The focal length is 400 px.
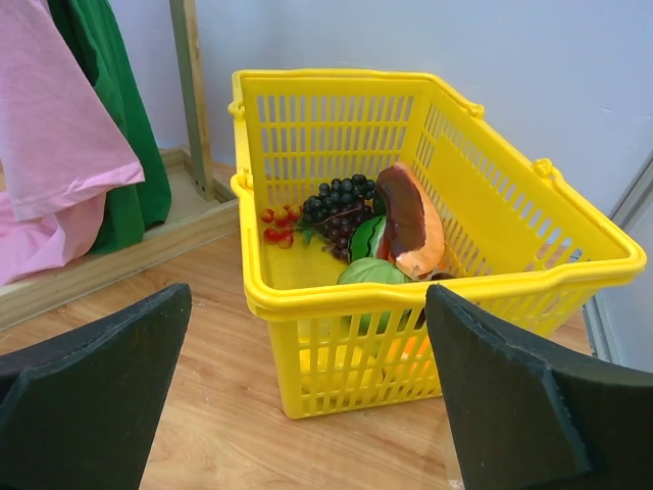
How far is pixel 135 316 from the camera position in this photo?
107 mm

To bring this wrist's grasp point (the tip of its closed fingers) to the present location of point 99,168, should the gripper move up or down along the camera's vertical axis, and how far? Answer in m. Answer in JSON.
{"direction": "up", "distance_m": 0.093}

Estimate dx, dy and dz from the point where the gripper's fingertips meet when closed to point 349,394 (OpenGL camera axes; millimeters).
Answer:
(33, -136, -257)

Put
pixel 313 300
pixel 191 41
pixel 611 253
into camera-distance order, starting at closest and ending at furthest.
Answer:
pixel 313 300 → pixel 611 253 → pixel 191 41

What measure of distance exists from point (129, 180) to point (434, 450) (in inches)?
16.87

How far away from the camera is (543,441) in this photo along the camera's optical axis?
7.1 cm

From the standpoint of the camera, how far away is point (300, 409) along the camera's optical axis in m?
0.407

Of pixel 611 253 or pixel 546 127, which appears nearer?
pixel 611 253

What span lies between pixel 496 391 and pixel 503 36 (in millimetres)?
635

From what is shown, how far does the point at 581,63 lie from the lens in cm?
56.8

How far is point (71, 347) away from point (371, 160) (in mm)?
639

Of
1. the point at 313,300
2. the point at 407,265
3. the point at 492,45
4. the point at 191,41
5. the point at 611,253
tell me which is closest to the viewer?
the point at 313,300

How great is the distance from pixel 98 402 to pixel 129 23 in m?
0.835

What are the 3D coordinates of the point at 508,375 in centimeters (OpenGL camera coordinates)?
(4.0, -2.8, -8.4)

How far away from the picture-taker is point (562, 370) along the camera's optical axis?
7.0 cm

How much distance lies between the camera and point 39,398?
0.232 ft

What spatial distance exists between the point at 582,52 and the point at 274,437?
65.3cm

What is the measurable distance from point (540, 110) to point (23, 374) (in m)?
0.717

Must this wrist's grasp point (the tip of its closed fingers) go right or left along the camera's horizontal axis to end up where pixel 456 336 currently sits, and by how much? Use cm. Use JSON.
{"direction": "right", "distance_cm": 4.6}

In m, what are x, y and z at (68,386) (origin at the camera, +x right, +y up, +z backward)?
(-0.051, -0.029, -0.079)

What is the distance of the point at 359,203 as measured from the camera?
0.650 metres

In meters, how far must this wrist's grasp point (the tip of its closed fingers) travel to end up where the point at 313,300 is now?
0.104

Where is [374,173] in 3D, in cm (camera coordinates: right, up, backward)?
(9.1, 12.3, -70.3)

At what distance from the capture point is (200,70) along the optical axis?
0.695m

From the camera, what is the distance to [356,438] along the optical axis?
1.398 feet

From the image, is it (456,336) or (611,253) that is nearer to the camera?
(456,336)
